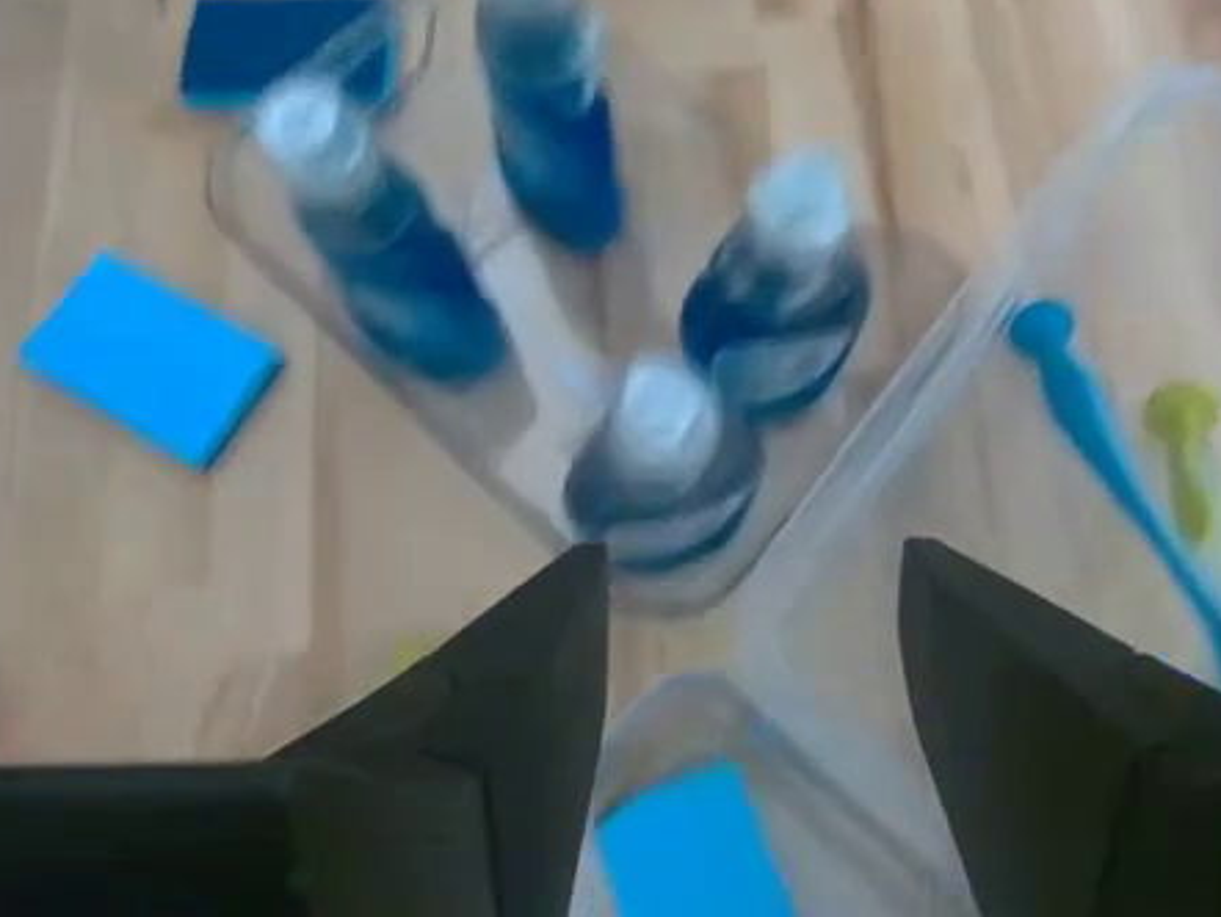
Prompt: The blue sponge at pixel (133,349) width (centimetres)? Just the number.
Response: 6.3

